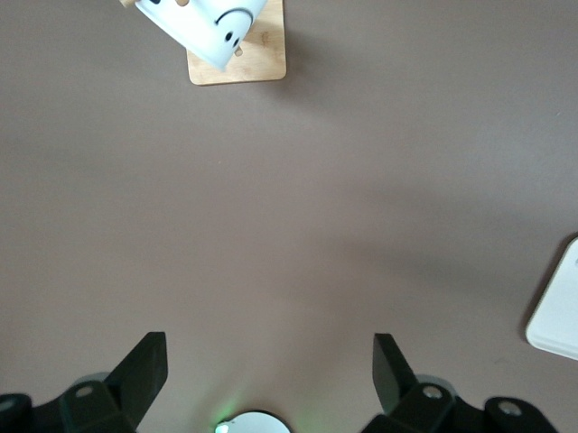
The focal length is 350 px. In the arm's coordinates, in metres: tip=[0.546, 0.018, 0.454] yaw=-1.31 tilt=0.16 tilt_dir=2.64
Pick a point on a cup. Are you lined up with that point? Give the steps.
Cup: pixel (204, 27)
Where the gripper would land: (315, 201)
Error right in the image ≈ -0.090 m
Error up in the image ≈ 0.207 m
Image right, in the arm's axes = (cos(yaw), sin(yaw)) = (cos(-1.31), sin(-1.31)) = (0.258, -0.966)
Image up, in the arm's axes = (-sin(yaw), cos(yaw)) = (0.966, 0.258)
Move = error right × image right + error up × image up = -0.090 × (0.258, -0.966) + 0.207 × (0.966, 0.258) = (0.177, 0.140) m
New position = tip + move = (0.546, 0.018) + (0.177, 0.140) = (0.723, 0.158) m
Distance to move = √(0.177² + 0.140²) = 0.226 m
Lined up (within 0.02 m)? 0.226 ≥ 0.02, so no
